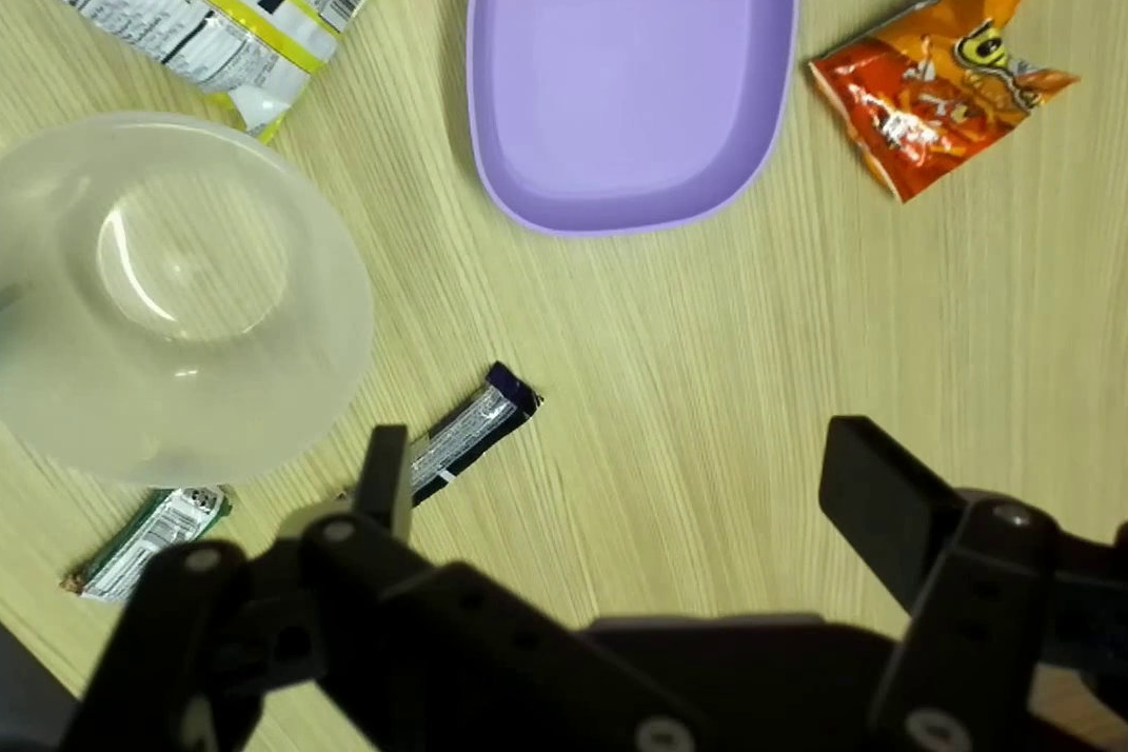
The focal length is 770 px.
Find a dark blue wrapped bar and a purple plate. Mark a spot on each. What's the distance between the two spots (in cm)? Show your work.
Dark blue wrapped bar: pixel (475, 431), depth: about 52.0 cm
Purple plate: pixel (633, 210), depth: about 47.5 cm
Gap in the image plane: about 17.1 cm
Depth gap = 52.0 - 47.5 = 4.5 cm
Total distance = sqrt(gap in the image plane^2 + depth gap^2) = sqrt(17.1^2 + 4.5^2) = 17.7 cm
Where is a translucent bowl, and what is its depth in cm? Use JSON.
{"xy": [155, 299], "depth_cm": 46.0}
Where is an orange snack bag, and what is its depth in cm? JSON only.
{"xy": [928, 94], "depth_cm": 44.7}
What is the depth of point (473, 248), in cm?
48.0
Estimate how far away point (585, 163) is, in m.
0.466
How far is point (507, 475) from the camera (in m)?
0.565
